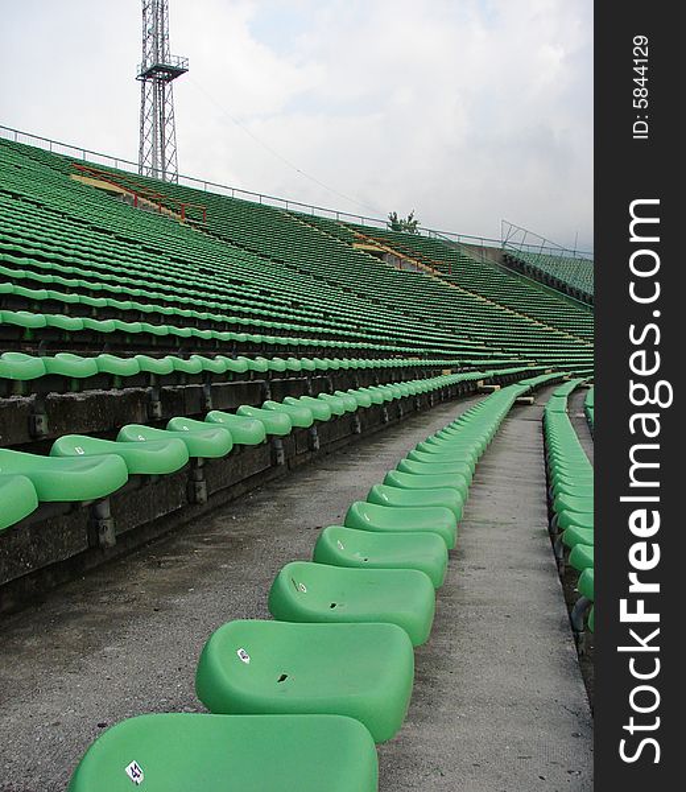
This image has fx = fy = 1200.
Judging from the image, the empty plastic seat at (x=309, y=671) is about 0.41 m long.
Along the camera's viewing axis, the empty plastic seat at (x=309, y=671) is 2.36 m out.
